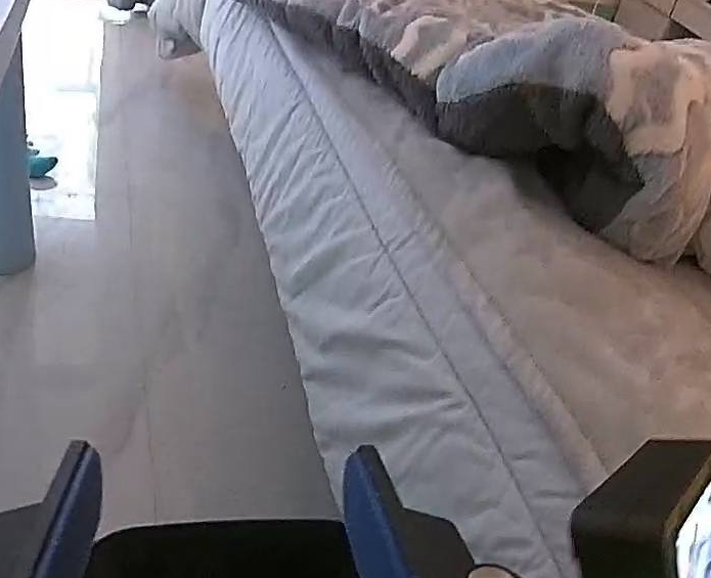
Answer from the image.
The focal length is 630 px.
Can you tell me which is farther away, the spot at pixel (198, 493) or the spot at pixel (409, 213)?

The spot at pixel (198, 493)

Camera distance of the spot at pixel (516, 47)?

42.3cm

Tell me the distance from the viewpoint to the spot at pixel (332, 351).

54.5cm

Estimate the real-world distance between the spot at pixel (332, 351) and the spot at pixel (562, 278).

22.1cm

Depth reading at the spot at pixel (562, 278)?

40.3cm

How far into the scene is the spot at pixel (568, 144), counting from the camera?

43.1cm

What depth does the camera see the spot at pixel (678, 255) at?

49.6cm

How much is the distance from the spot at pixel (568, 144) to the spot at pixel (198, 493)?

53.7cm

